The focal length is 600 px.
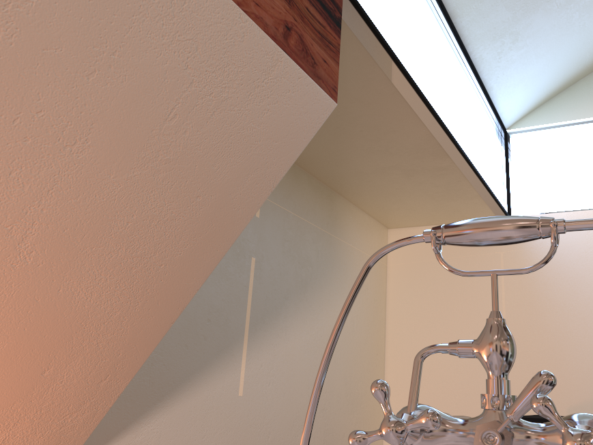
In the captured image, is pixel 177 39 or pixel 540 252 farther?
pixel 540 252

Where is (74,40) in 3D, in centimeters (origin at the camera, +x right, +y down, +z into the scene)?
(-37, -31, 103)

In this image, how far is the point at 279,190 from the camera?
2864 mm

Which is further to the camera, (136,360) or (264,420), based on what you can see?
(264,420)

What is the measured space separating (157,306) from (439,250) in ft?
3.37

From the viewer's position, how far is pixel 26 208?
1.13 metres

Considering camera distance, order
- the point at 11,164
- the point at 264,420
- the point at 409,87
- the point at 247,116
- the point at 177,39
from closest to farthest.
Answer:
1. the point at 11,164
2. the point at 177,39
3. the point at 247,116
4. the point at 409,87
5. the point at 264,420

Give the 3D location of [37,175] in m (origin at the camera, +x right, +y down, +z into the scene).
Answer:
(-0.47, -0.09, 1.11)

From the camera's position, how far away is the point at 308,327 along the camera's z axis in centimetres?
299

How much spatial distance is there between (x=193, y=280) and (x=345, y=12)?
3.00ft

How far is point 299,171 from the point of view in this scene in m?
3.06

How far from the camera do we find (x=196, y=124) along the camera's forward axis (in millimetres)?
1303

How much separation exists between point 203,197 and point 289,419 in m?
1.65

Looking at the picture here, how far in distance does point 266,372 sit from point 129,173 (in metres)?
1.58

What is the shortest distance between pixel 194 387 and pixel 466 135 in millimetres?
1844

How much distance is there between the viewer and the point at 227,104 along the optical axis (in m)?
1.33

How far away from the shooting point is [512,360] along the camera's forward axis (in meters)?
0.59

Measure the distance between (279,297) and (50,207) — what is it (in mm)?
1687

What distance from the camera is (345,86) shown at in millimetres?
2242

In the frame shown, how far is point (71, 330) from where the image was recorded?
138 centimetres

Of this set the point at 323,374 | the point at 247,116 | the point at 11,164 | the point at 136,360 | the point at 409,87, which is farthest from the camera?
the point at 409,87

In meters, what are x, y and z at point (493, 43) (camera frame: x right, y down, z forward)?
(1.02, -0.93, 3.13)

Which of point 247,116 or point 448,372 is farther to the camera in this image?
point 448,372
